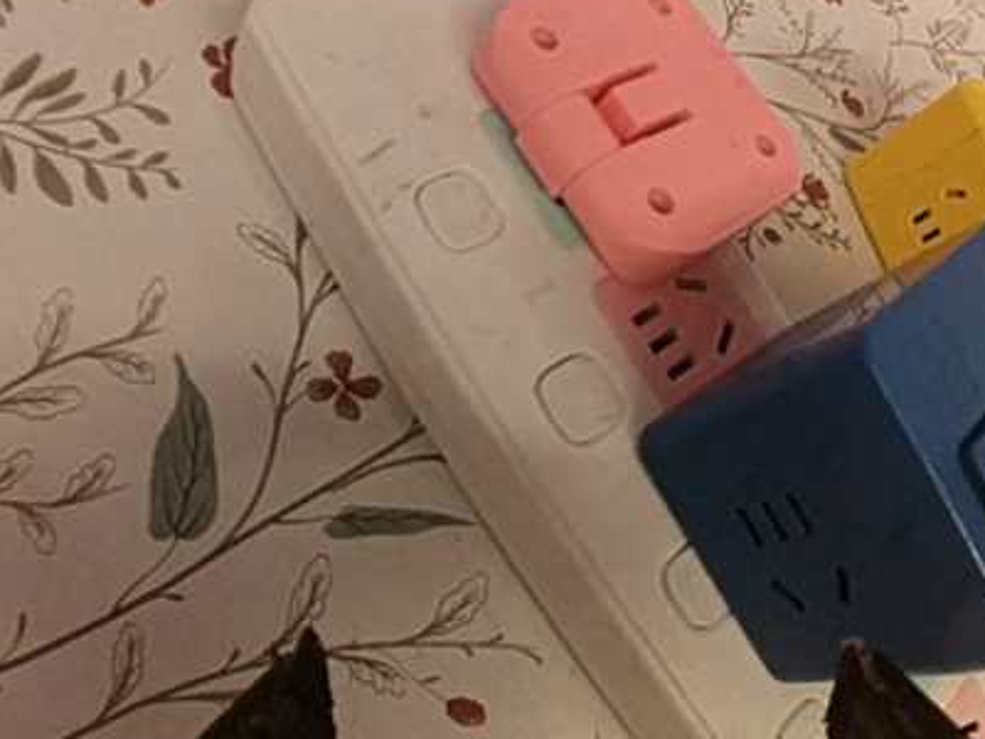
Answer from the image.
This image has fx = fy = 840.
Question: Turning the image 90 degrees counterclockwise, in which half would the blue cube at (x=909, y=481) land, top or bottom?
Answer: Top

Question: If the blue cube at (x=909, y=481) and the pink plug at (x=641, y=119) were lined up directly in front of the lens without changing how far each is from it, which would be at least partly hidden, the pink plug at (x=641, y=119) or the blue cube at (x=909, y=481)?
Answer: The pink plug

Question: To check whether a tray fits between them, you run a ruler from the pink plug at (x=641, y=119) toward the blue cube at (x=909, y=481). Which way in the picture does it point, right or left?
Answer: Right

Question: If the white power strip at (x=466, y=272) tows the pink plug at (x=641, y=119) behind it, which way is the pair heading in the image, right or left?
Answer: Left

